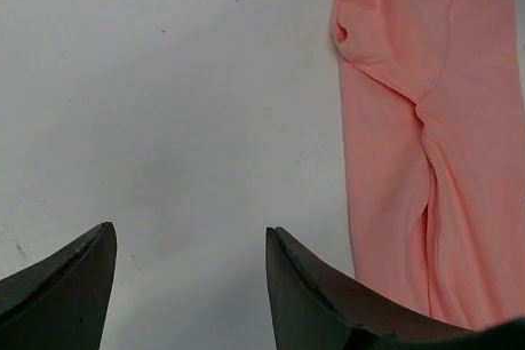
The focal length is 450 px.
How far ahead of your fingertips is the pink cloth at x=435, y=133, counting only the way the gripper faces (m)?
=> 0.222
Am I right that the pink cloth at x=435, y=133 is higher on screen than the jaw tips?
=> yes
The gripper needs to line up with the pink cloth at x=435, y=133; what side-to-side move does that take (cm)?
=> 21.8 right
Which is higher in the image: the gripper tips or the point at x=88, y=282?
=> the gripper tips
